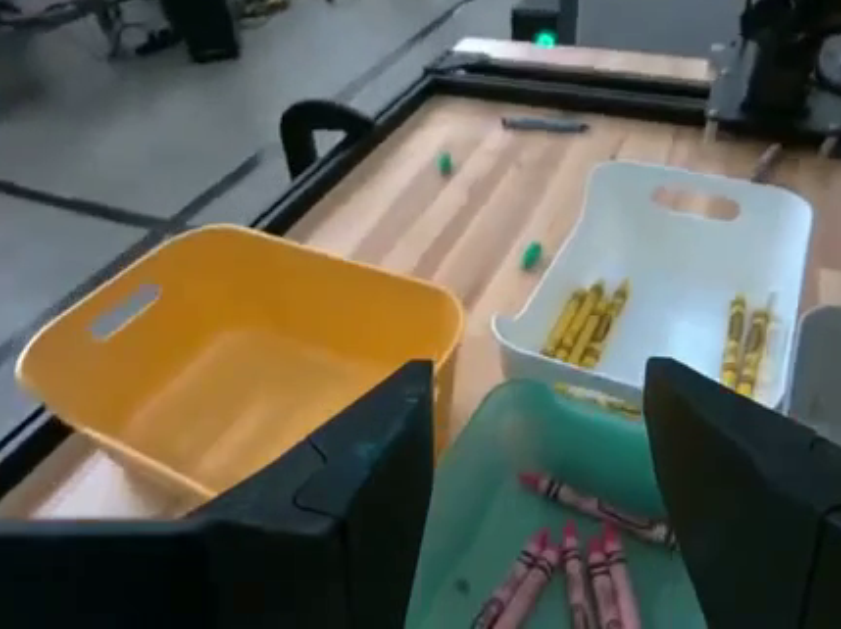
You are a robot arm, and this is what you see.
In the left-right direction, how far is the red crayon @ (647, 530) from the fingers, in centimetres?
right 6.8 cm
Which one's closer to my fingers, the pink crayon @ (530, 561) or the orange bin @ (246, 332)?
the pink crayon
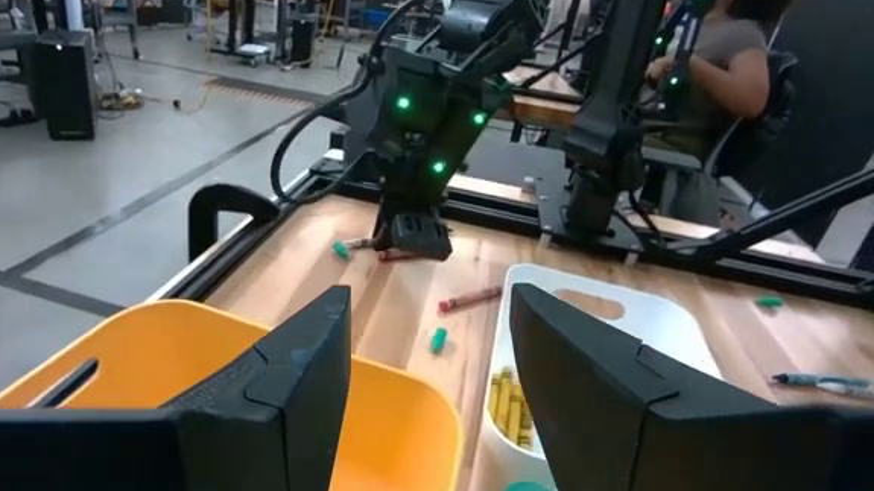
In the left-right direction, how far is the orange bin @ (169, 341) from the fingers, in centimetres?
left 14.5 cm
